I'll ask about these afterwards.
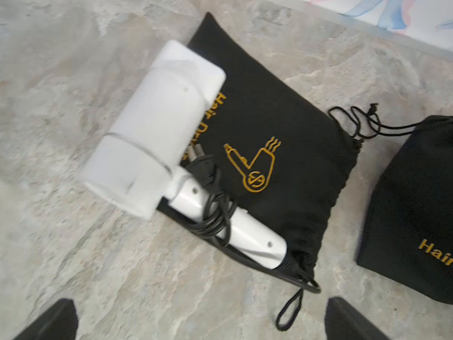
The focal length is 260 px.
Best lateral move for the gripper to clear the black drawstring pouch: left.
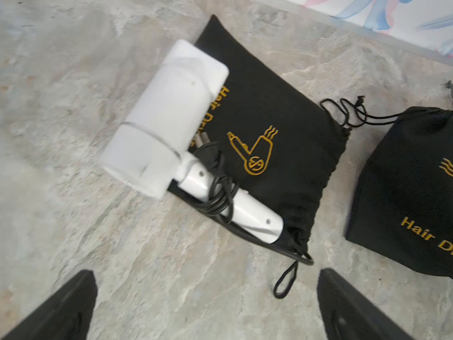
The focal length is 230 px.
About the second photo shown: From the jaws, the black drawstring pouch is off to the right as seen in the photo.
